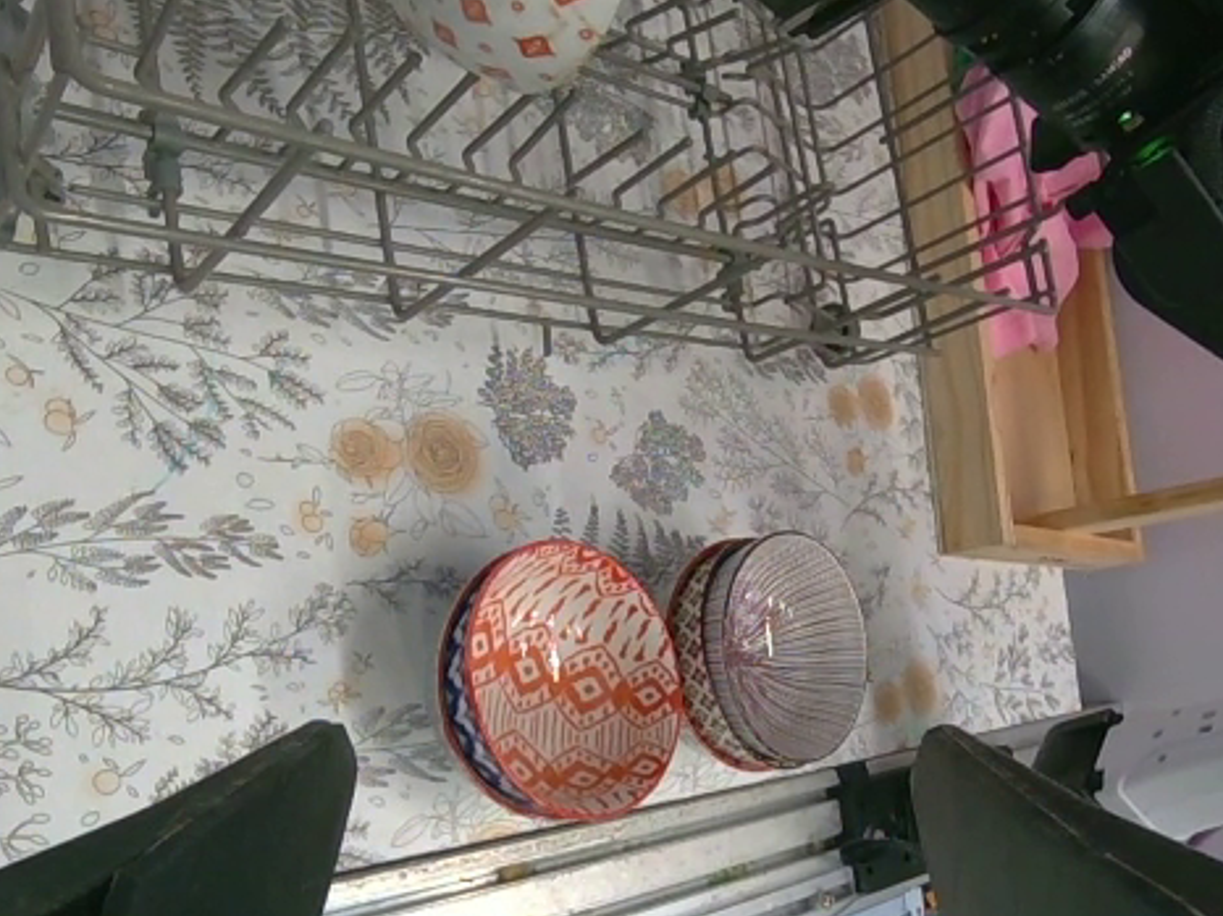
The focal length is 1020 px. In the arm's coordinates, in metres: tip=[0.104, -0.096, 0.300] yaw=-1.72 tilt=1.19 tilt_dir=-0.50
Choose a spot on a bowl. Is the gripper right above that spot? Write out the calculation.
Bowl: pixel (570, 670)
Going straight down, the gripper lands at: (117, 771)
Offset right in the image ≈ 0.183 m
Offset up in the image ≈ 0.049 m
Image right, in the arm's axes = (cos(yaw), sin(yaw)) = (cos(-1.72), sin(-1.72)) = (-0.149, -0.989)
Image up, in the arm's axes = (-sin(yaw), cos(yaw)) = (0.989, -0.149)
Move = offset right * image right + offset up * image up = 0.183 * (-0.149, -0.989) + 0.049 * (0.989, -0.149) = (0.021, -0.188) m
New position = tip + move = (0.104, -0.096) + (0.021, -0.188) = (0.125, -0.284) m
Length of the move = sqrt(0.021^2 + (-0.188)^2) = 0.189 m
Lined up (within 0.02 m)? 0.189 >= 0.02, so no
